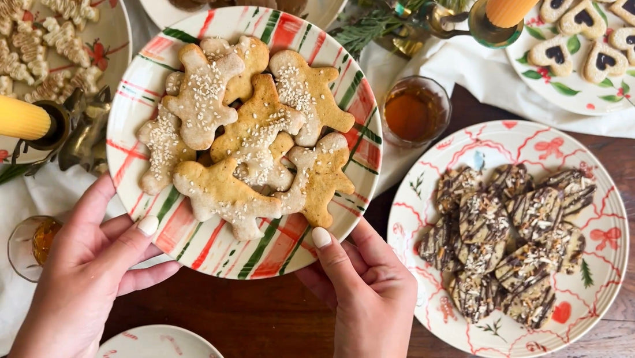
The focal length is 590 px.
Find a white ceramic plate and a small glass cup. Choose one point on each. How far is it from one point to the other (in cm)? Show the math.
White ceramic plate: at (177, 210), depth ≈ 46.3 cm
Small glass cup: at (415, 112), depth ≈ 56.5 cm
Offset in the image plane ≈ 22.2 cm
Depth offset = 56.5 - 46.3 = 10.2 cm
Total distance = sqrt(offset in the image plane^2 + depth offset^2) = sqrt(22.2^2 + 10.2^2) = 24.4 cm
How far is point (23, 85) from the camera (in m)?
0.532
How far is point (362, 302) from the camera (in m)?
0.451
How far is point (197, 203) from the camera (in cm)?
45.3
